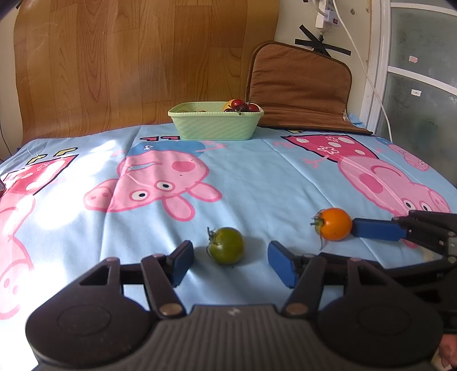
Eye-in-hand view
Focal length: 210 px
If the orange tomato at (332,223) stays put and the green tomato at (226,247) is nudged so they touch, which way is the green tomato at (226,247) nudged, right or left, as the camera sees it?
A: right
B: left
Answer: A: right
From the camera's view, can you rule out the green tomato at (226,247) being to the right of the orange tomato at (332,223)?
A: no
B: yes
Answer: B: yes
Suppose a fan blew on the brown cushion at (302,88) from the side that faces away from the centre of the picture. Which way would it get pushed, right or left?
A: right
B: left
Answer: B: left
